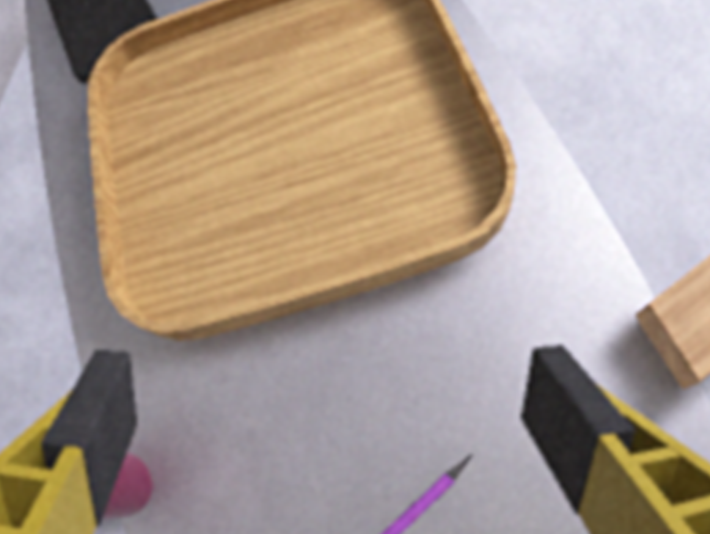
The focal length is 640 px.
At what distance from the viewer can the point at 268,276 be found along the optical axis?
0.349m

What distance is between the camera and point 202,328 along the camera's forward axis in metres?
0.330

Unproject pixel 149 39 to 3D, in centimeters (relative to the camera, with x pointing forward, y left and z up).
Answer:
(40.0, 14.0, 15.2)

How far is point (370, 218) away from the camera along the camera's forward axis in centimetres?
35.1

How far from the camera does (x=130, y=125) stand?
393 millimetres

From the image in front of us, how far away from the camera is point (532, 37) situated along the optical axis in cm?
37.4

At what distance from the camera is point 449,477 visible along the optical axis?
30.2 centimetres

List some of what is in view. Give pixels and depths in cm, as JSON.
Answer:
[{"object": "block", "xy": [705, 317], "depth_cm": 28.5}, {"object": "tray", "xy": [290, 150], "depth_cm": 37.0}]

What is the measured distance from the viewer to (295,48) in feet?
1.285

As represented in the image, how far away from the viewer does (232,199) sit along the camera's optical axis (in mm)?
366

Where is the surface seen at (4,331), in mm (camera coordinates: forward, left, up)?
(368, 219, -50)
